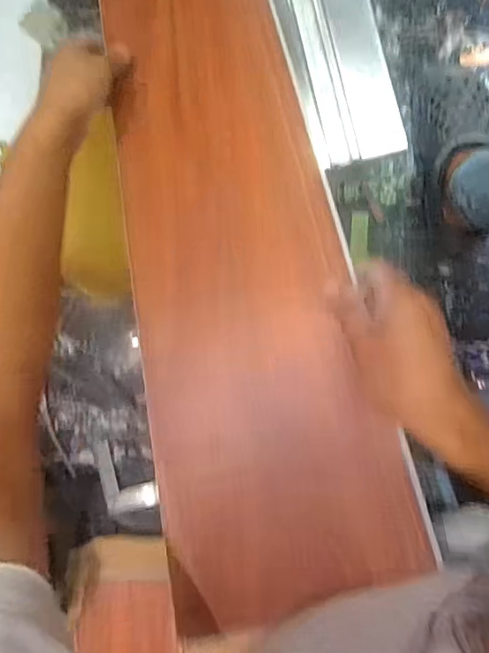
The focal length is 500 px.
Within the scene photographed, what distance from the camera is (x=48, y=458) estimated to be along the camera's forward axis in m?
0.892

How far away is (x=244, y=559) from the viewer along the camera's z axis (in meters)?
0.391

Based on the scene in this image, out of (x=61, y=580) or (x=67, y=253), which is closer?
(x=67, y=253)

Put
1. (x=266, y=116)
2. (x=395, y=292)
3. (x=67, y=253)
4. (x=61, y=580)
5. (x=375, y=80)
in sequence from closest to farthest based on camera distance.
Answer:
(x=395, y=292) < (x=266, y=116) < (x=375, y=80) < (x=67, y=253) < (x=61, y=580)

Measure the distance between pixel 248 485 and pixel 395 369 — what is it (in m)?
0.140

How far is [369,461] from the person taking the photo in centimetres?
38.3

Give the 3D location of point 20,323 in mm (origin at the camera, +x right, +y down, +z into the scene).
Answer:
(-149, -4, 339)

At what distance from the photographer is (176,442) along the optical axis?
40.7cm

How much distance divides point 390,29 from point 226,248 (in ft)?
1.919

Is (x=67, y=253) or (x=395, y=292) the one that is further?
(x=67, y=253)

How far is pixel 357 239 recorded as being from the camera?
80.8 cm

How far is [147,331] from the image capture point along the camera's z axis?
0.419m

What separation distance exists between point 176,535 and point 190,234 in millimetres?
229

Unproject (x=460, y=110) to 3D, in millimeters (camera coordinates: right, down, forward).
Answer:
(321, -321, 703)

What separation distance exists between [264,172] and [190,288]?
12.1 cm

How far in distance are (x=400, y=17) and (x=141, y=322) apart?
2.236ft

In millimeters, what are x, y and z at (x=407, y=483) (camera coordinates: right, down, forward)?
(111, 102, 377)

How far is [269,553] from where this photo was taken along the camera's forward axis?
0.390m

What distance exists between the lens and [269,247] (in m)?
0.418

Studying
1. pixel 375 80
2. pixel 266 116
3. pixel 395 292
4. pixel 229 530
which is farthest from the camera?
pixel 375 80

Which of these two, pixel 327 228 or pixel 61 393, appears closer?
pixel 327 228

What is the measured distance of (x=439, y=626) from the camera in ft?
0.976

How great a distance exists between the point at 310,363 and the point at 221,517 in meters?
0.126
